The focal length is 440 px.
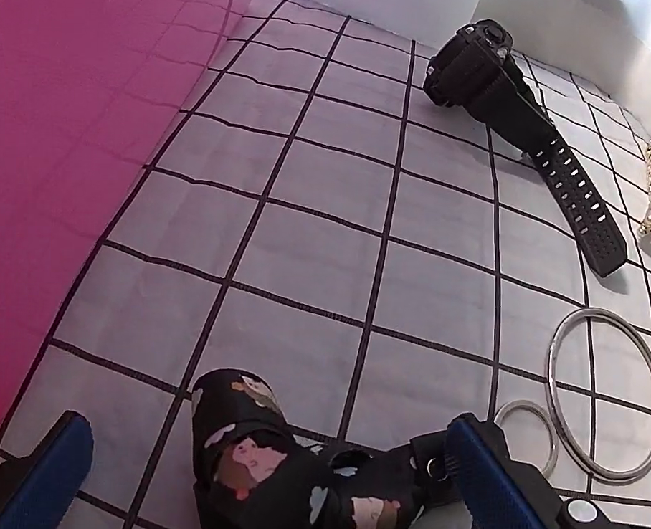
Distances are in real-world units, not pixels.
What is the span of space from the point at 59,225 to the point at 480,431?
121 millimetres

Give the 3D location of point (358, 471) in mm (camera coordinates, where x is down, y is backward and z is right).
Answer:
(47, -92, 8)

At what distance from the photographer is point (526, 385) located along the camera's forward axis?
136 millimetres

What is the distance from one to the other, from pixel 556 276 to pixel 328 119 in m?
0.123

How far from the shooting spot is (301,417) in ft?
0.384

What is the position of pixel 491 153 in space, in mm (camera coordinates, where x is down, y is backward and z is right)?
(-57, -207, 85)

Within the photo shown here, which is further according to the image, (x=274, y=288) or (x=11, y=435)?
(x=274, y=288)

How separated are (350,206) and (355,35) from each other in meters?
0.153

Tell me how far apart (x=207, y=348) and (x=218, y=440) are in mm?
48

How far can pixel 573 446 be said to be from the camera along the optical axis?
125mm

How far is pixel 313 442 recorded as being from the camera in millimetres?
113

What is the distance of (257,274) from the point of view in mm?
141

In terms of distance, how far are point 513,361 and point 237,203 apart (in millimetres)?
114

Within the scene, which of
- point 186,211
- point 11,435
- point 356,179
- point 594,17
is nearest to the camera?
point 11,435

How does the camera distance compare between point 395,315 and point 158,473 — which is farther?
point 395,315

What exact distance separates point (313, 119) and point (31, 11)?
0.145 meters

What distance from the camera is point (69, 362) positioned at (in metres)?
0.111

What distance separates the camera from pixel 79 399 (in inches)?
4.16

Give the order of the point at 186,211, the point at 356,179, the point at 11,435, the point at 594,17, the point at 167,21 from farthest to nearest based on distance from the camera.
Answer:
the point at 594,17, the point at 356,179, the point at 186,211, the point at 167,21, the point at 11,435

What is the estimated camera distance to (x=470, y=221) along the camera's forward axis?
175 mm

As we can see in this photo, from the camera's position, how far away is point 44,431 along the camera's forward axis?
9.8cm

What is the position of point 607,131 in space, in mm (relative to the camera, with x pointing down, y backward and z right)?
(-99, -262, 208)

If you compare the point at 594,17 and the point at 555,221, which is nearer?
the point at 555,221
